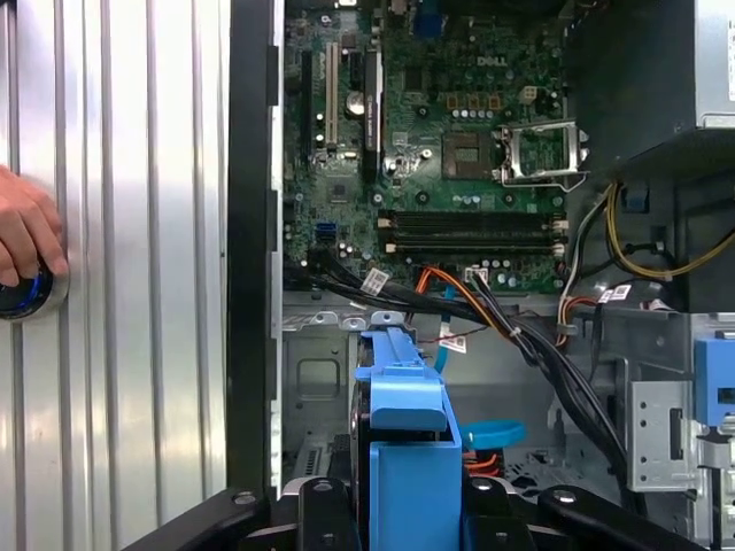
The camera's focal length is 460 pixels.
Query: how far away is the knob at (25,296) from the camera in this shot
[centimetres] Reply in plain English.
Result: The distance between the lens and the knob at (25,296) is 36.8 centimetres.
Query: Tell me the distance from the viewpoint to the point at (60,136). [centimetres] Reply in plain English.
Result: The point at (60,136) is at a depth of 40.1 centimetres.
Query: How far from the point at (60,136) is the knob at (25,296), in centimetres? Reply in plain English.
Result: The distance separating the knob at (25,296) and the point at (60,136) is roughly 14.6 centimetres.
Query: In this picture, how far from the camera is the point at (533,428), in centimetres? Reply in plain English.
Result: From the viewpoint of this photo, the point at (533,428) is 41.2 centimetres away.
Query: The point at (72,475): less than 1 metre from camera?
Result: Yes
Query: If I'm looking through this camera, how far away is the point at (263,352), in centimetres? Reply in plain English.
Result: The depth of the point at (263,352) is 23.0 centimetres.
